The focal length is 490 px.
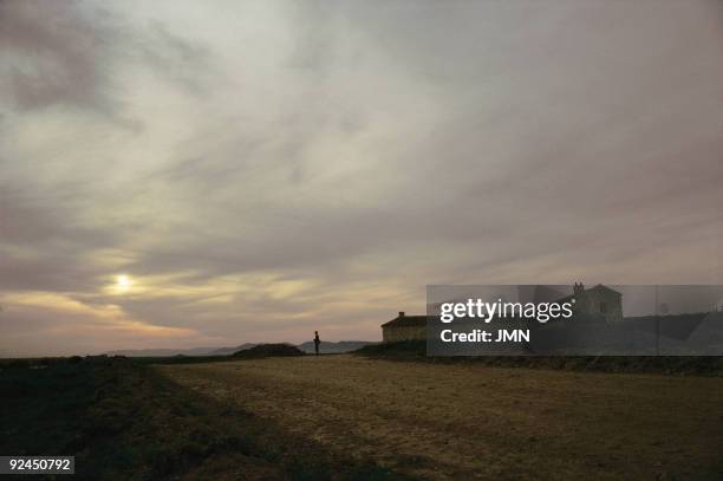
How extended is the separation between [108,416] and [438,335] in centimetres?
4434

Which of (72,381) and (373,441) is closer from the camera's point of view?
(373,441)

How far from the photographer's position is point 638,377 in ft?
67.5

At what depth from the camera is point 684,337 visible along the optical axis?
2938cm

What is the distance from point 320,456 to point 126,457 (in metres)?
3.80

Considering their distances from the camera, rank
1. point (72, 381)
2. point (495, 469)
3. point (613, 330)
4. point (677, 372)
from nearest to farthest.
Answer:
point (495, 469) < point (677, 372) < point (72, 381) < point (613, 330)

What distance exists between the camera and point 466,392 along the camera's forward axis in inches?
695

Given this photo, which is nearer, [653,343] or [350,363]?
[653,343]

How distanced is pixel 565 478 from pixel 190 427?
26.8 ft

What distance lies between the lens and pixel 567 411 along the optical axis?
13.2 m

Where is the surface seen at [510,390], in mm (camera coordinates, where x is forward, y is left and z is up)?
(17859, -5405, -5426)

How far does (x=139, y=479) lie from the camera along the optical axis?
338 inches

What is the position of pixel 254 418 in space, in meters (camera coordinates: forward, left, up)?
(13.87, 3.00, -5.01)

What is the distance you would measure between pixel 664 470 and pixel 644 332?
991 inches

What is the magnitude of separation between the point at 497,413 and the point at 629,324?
75.6 ft

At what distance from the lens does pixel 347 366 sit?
32.6 m

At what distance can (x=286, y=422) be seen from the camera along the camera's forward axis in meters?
13.3

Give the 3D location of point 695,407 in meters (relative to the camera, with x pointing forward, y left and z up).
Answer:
(13.16, -8.90, -4.44)

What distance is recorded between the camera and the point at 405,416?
13445 millimetres

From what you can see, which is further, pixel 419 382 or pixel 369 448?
pixel 419 382

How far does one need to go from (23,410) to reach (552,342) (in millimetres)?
29943

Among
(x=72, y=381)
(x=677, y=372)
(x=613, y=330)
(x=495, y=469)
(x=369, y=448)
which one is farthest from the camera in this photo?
(x=613, y=330)

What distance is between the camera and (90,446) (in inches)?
445
